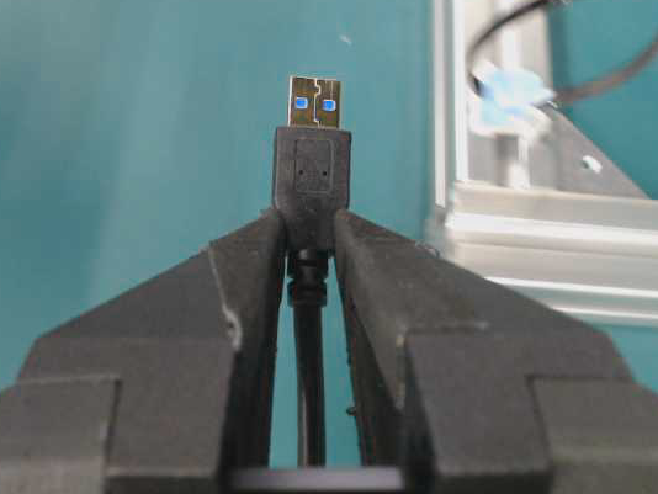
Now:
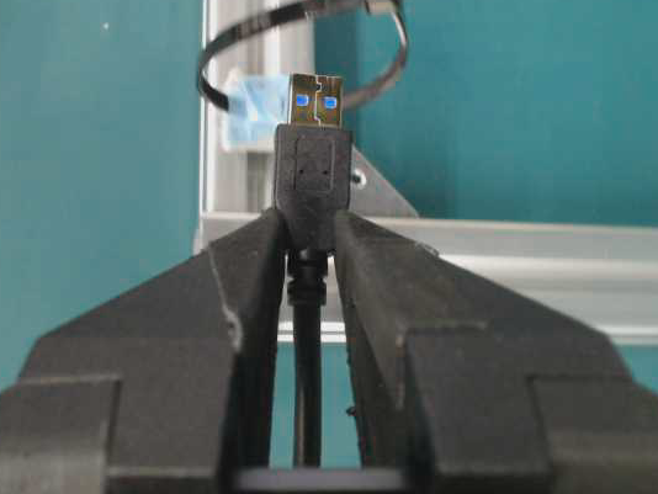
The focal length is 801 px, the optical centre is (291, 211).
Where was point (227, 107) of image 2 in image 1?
[479, 93]
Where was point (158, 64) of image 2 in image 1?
[390, 68]
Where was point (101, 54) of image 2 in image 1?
[341, 58]
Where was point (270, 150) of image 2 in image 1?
[515, 132]
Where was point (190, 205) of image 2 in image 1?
[424, 190]
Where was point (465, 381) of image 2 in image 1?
on the gripper
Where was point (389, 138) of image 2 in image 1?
[603, 140]
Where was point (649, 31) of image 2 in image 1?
out of view
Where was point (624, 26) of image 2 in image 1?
out of view
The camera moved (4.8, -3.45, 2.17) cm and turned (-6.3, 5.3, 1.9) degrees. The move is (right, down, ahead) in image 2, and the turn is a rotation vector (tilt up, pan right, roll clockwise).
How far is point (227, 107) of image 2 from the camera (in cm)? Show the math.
Same point in image 1: (479, 93)
Lens distortion: small
With the camera's turn undone = (479, 93) rotated by (6.3, -5.3, -1.9) degrees = (400, -1)
Disparity in x = 400 - 227 = 173 px
Pixels from centre = 400 - 291 = 109 px
Depth = (focal length * move right - pixels from centre * move ahead) / disparity = (801 * 4.8 - 109 * 2.17) / 173 = (3844.8 - 236.53) / 173 = 3608.27 / 173 = 20.9 cm
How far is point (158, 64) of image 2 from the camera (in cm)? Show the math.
Same point in image 1: (390, 68)
Lens distortion: small
With the camera's turn undone = (390, 68) rotated by (6.3, -5.3, -1.9) degrees = (311, -26)
Disparity in x = 311 - 158 = 153 px
Pixels from centre = 311 - 291 = 20 px
Depth = (focal length * move right - pixels from centre * move ahead) / disparity = (801 * 4.8 - 20 * 2.17) / 153 = (3844.8 - 43.4) / 153 = 3801.4 / 153 = 24.8 cm
